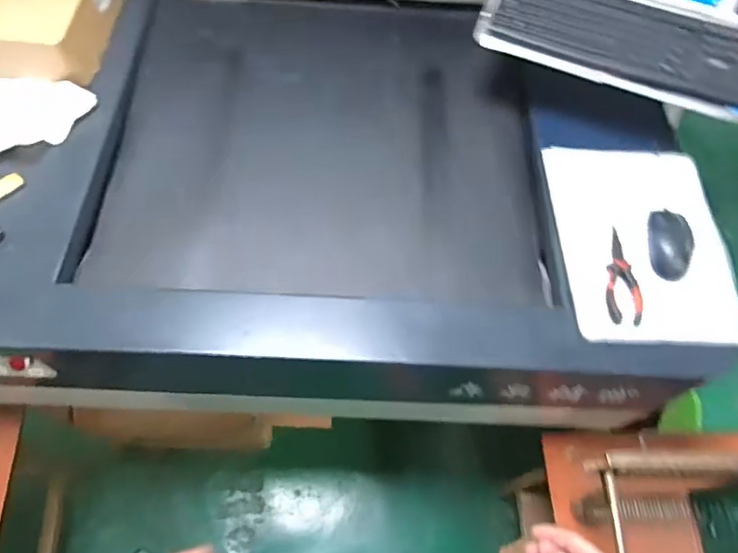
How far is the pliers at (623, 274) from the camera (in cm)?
71.5
